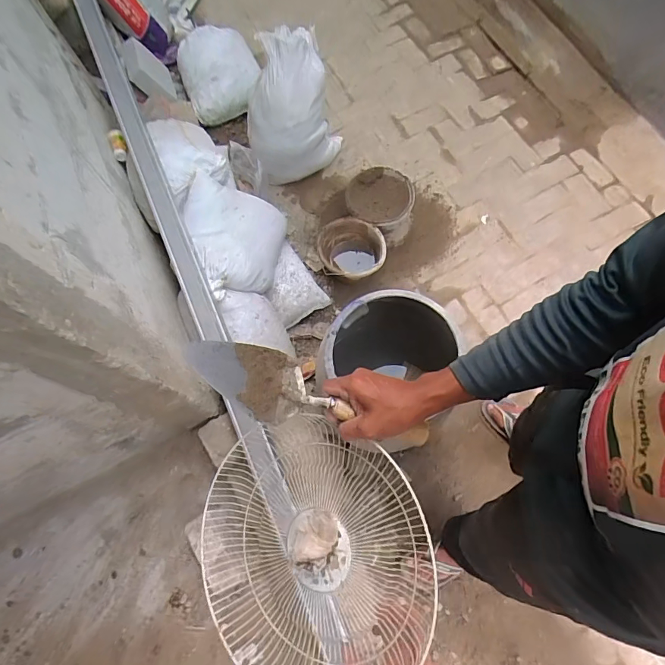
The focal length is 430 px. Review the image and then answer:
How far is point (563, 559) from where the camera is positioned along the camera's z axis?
49.0 centimetres

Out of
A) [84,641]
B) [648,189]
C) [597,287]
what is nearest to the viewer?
[597,287]

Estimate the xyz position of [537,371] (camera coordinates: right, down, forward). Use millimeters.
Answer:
(211, 41, 434)

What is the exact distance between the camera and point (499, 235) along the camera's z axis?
154.9cm

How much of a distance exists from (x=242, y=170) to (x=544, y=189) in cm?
116.2

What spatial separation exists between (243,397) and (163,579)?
101.7 centimetres

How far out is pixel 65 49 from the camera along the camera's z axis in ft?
4.995

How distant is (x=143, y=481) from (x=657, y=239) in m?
1.364

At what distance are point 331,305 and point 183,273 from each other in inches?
20.66

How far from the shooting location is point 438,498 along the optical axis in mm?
1319

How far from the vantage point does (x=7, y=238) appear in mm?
614

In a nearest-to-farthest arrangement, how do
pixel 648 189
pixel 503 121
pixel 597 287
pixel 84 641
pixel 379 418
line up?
pixel 597 287 < pixel 379 418 < pixel 84 641 < pixel 648 189 < pixel 503 121

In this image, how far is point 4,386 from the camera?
27.73 inches

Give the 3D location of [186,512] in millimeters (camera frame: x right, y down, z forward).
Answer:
(-437, 539, 1273)

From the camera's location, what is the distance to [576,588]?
488 mm

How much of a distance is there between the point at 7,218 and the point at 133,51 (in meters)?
1.624

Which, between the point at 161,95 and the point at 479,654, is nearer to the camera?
the point at 479,654

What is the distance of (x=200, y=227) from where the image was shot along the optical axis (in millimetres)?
1327

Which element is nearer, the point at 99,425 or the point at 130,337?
the point at 130,337

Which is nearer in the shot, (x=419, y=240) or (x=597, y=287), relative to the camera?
(x=597, y=287)

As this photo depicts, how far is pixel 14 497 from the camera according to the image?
1.113 meters

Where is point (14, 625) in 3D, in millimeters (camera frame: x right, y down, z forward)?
(-868, 802, 1169)

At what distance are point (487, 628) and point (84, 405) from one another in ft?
3.976
